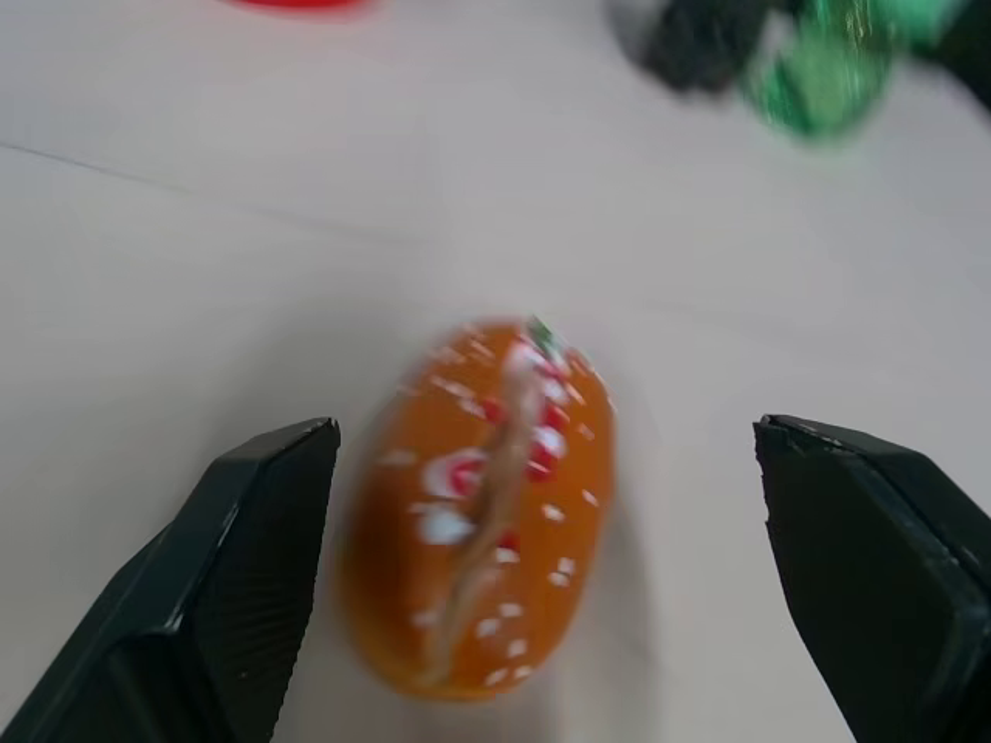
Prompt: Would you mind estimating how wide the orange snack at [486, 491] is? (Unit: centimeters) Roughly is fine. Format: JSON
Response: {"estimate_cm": 5}

